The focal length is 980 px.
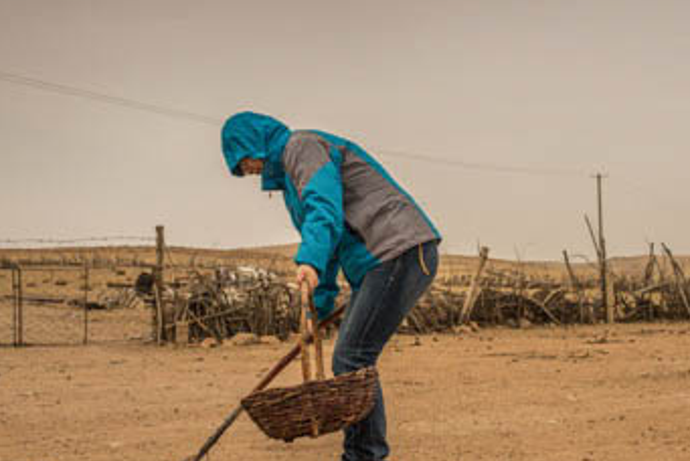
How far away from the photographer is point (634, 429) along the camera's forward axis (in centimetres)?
679

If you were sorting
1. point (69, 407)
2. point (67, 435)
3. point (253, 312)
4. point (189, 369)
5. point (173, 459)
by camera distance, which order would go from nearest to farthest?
point (173, 459) → point (67, 435) → point (69, 407) → point (189, 369) → point (253, 312)

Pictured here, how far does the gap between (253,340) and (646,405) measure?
8.64 m

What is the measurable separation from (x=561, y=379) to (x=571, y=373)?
0.60 metres

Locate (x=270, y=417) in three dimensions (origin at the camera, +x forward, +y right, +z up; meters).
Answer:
(4.23, -0.32, -0.80)

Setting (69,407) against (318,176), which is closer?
(318,176)

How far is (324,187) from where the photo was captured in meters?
4.25

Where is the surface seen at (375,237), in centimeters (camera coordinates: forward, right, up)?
(434, 14, -3)

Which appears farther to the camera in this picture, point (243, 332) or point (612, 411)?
point (243, 332)

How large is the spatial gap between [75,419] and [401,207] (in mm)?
4692

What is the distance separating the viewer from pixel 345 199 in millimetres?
4452

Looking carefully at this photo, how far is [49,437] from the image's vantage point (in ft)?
23.4

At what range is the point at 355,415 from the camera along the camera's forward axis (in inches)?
164

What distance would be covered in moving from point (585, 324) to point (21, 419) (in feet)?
44.2

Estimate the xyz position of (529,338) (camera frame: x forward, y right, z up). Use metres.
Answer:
(16.35, 3.09, -1.82)

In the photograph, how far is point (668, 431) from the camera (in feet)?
21.7

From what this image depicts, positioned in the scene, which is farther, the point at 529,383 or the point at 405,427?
the point at 529,383

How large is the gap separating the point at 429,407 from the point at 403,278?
4223mm

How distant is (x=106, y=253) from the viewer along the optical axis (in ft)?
218

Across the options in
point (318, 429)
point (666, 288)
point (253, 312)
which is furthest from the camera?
point (666, 288)

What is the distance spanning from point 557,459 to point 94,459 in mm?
2821

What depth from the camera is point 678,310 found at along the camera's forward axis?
65.0ft

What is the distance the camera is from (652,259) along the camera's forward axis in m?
20.6
